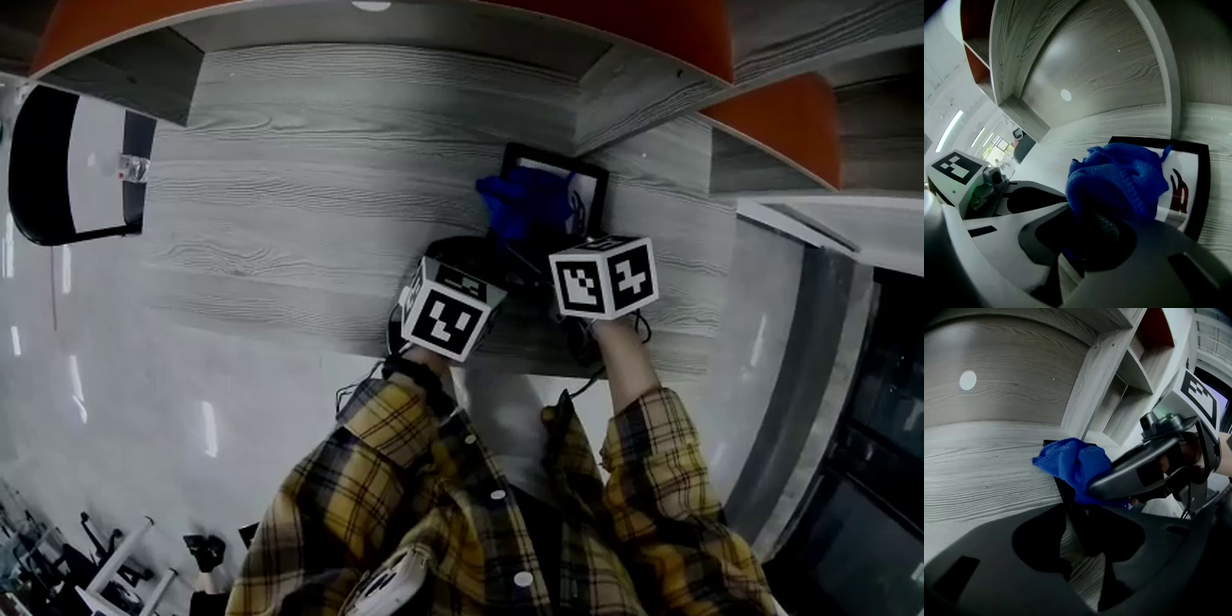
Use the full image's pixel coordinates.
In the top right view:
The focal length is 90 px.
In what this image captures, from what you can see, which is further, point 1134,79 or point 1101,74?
point 1101,74

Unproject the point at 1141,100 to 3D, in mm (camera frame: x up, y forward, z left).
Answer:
(137, 180, -160)

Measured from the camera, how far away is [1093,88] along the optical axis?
0.763 ft

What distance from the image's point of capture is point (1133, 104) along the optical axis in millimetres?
205

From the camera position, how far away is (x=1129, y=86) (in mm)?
173

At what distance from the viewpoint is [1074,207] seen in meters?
0.087

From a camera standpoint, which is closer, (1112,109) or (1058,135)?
(1112,109)

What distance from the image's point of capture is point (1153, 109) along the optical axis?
0.158 metres

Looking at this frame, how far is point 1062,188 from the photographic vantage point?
0.189 m

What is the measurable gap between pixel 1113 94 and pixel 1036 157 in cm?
41.8

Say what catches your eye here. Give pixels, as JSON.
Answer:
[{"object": "bunched blue cloth", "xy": [1119, 177]}]

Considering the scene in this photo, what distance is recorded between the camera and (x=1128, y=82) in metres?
0.166

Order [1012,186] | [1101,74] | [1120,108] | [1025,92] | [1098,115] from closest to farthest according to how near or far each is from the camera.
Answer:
[1012,186], [1101,74], [1120,108], [1098,115], [1025,92]

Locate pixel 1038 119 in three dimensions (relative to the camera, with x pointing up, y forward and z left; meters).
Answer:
(0.222, 0.539, 0.257)

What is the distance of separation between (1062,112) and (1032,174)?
307 mm

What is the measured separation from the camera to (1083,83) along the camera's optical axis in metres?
0.233

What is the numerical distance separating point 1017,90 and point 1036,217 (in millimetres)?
585

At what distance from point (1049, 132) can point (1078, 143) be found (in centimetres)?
36.3
